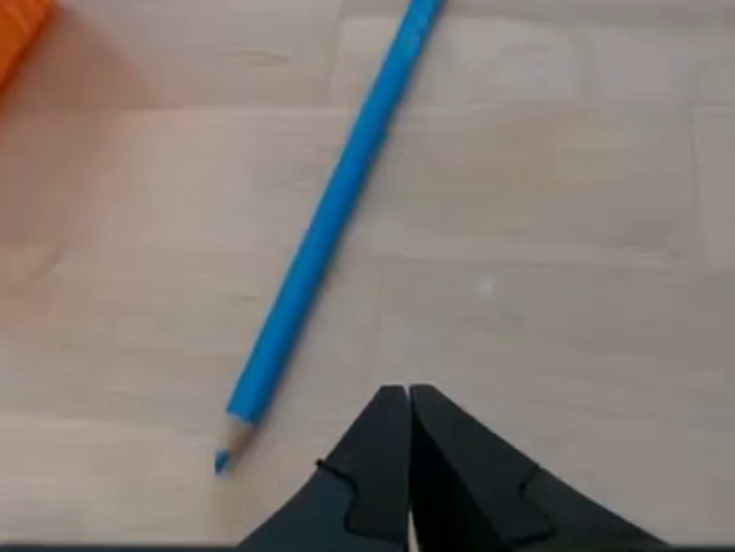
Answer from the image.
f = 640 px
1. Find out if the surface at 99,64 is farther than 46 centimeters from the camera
No.
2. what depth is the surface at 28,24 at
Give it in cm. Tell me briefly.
Approximately 20.2 centimeters.
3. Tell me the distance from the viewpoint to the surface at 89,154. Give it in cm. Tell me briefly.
Somewhere near 18.9 centimeters.
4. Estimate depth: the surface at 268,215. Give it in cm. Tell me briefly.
The depth is 17.0 centimeters.
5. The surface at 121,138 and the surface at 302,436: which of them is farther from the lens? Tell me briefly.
The surface at 121,138.
